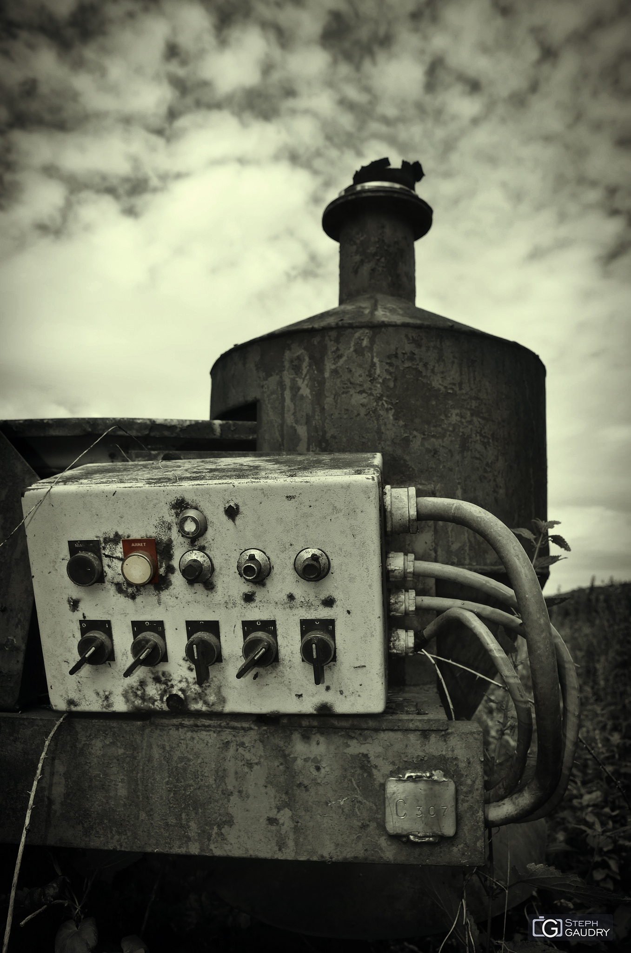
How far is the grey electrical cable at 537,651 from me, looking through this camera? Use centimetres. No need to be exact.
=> 69 centimetres.
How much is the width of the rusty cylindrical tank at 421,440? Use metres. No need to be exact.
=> 0.49 metres.
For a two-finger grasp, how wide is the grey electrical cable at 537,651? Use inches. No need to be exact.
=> 1 inch.
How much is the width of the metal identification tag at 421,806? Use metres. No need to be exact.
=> 0.08 metres.
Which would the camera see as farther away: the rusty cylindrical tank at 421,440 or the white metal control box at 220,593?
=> The rusty cylindrical tank.
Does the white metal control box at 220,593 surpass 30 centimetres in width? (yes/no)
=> Yes.
